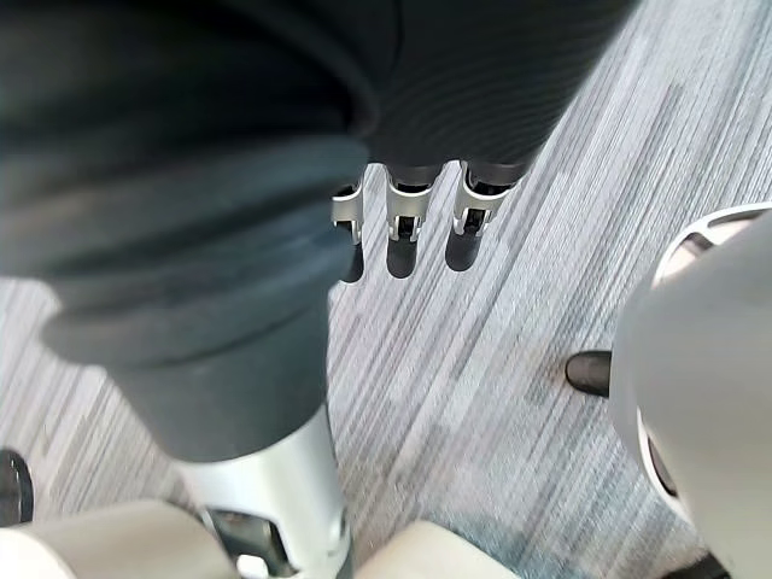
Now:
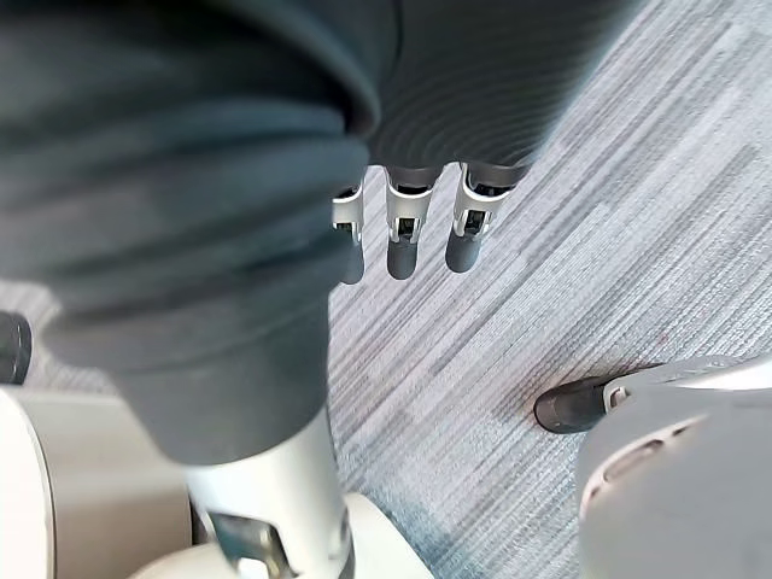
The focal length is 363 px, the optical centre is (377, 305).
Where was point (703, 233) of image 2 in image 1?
[663, 172]
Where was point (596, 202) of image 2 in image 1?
[554, 173]
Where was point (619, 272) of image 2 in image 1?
[599, 230]
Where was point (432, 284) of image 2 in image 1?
[426, 291]
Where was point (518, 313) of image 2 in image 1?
[517, 296]
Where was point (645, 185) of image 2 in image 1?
[595, 143]
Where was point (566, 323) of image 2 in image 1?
[566, 292]
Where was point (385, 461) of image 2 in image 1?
[436, 480]
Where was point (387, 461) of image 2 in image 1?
[438, 479]
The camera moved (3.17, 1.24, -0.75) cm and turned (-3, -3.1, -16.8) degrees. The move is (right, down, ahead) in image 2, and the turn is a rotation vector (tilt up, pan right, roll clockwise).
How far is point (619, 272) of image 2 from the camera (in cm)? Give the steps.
In image 1: (599, 230)
Lens distortion: small
With the camera's turn undone = (599, 230) rotated by (3, 3.1, 16.8) degrees = (644, 281)
Parallax in x = 644 - 619 = 25 px
Pixels from centre = 644 - 377 = 267 px
Depth = (focal length · move right - pixels from centre · move ahead) / parallax = (363 · 3.17 - 267 · (-0.75)) / 25 = (1150.71 - (-200.25)) / 25 = 1350.96 / 25 = 54.0 cm
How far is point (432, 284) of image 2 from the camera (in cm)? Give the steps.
In image 1: (426, 291)
Lens distortion: small
With the camera's turn undone = (426, 291) rotated by (3, 3.1, 16.8) degrees = (451, 290)
Parallax in x = 451 - 432 = 19 px
Pixels from centre = 451 - 377 = 74 px
Depth = (focal length · move right - pixels from centre · move ahead) / parallax = (363 · 3.17 - 74 · (-0.75)) / 19 = (1150.71 - (-55.5)) / 19 = 1206.21 / 19 = 63.5 cm
